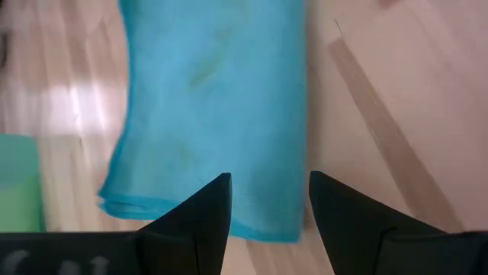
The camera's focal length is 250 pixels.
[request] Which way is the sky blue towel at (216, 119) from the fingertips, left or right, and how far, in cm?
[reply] 3.0 centimetres left to line up with the sky blue towel at (216, 119).
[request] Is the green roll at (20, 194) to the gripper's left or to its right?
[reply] Going by the photo, left.
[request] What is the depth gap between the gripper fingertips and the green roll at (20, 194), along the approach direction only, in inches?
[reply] Something like 7.0 inches.
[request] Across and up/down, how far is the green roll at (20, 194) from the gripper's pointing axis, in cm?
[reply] The in-plane displacement from the gripper axis to the green roll at (20, 194) amounts to 30.5 centimetres left and 12.0 centimetres down.
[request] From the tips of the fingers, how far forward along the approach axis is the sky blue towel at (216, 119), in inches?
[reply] Around 2.4 inches forward.
